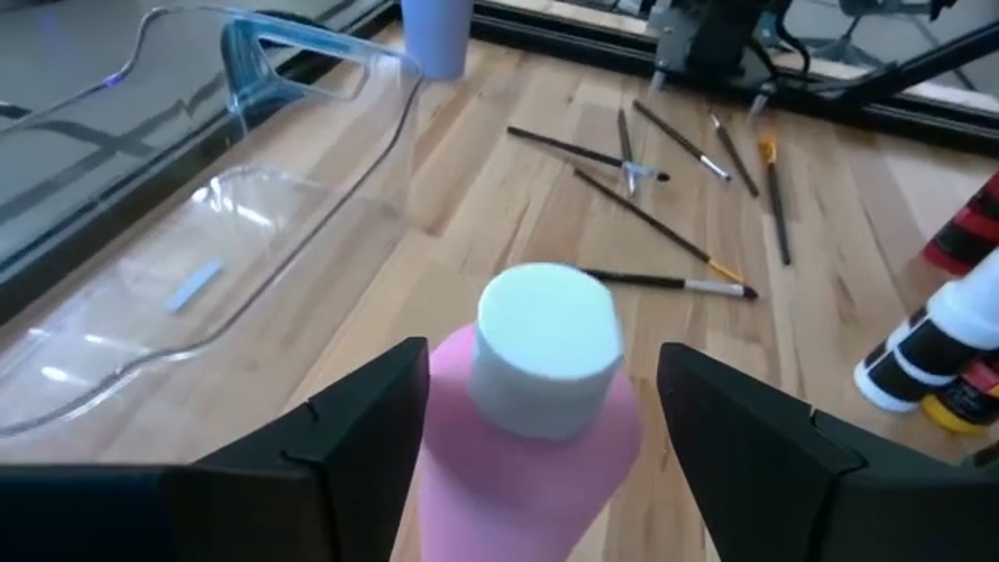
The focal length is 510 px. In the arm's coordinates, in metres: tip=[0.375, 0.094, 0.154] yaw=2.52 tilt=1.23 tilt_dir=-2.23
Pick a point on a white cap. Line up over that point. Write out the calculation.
White cap: pixel (547, 361)
Spot straight below the gripper: (549, 373)
Error right in the picture ≈ -0.006 m
Error up in the picture ≈ -0.016 m (as if seen from straight overhead; perspective puts the point's pixel above the landing spot)
Picture right, in the arm's axes = (cos(yaw), sin(yaw)) = (cos(2.52), sin(2.52)) = (-0.813, 0.582)
Picture up, in the arm's axes = (-sin(yaw), cos(yaw)) = (-0.582, -0.813)
Move = error right * picture right + error up * picture up = -0.006 * (-0.813, 0.582) + (-0.016) * (-0.582, -0.813) = (0.014, 0.010) m
Goal = tip + move = (0.375, 0.094) + (0.014, 0.010) = (0.389, 0.104) m
Length of the move = sqrt(0.014^2 + 0.010^2) = 0.017 m
Lined up already (within 0.02 m)? 0.017 < 0.02, so yes
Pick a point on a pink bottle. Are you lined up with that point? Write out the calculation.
Pink bottle: pixel (533, 430)
Spot straight below the gripper: (549, 373)
Error right in the picture ≈ -0.005 m
Error up in the picture ≈ -0.017 m
Picture right, in the arm's axes = (cos(yaw), sin(yaw)) = (cos(2.52), sin(2.52)) = (-0.813, 0.582)
Picture up, in the arm's axes = (-sin(yaw), cos(yaw)) = (-0.582, -0.813)
Move = error right * picture right + error up * picture up = -0.005 * (-0.813, 0.582) + (-0.017) * (-0.582, -0.813) = (0.014, 0.011) m
Goal = tip + move = (0.375, 0.094) + (0.014, 0.011) = (0.389, 0.105) m
Length of the move = sqrt(0.014^2 + 0.011^2) = 0.018 m
Lined up (within 0.02 m)? 0.018 < 0.02, so yes
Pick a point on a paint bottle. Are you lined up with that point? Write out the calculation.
Paint bottle: pixel (948, 333)
Spot straight below the gripper: (549, 373)
Error right in the picture ≈ 0.213 m
Error up in the picture ≈ 0.100 m
Picture right, in the arm's axes = (cos(yaw), sin(yaw)) = (cos(2.52), sin(2.52)) = (-0.813, 0.582)
Picture up, in the arm's axes = (-sin(yaw), cos(yaw)) = (-0.582, -0.813)
Move = error right * picture right + error up * picture up = 0.213 * (-0.813, 0.582) + 0.100 * (-0.582, -0.813) = (-0.231, 0.043) m
Goal = tip + move = (0.375, 0.094) + (-0.231, 0.043) = (0.144, 0.137) m
Length of the move = sqrt((-0.231)^2 + 0.043^2) = 0.235 m
Lined up (within 0.02 m)? 0.235 >= 0.02, so no
